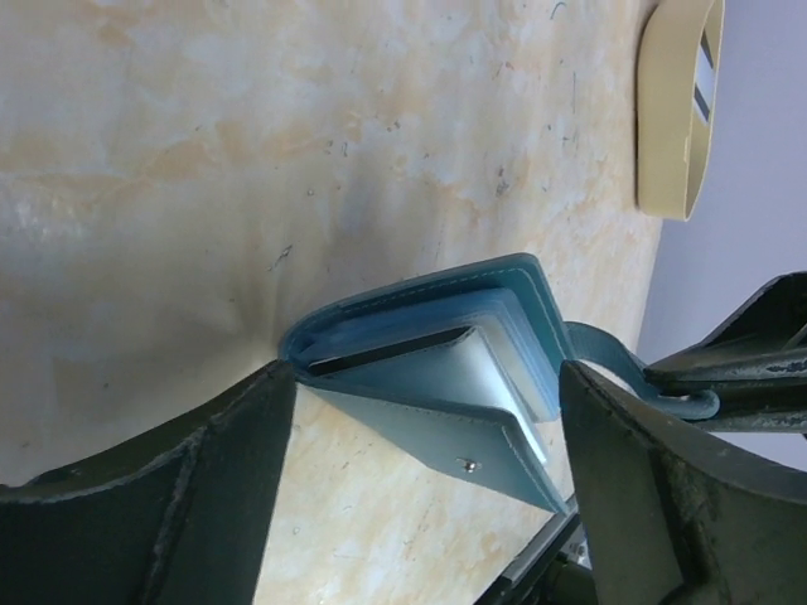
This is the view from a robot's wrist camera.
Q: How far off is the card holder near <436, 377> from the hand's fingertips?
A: ~0.004 meters
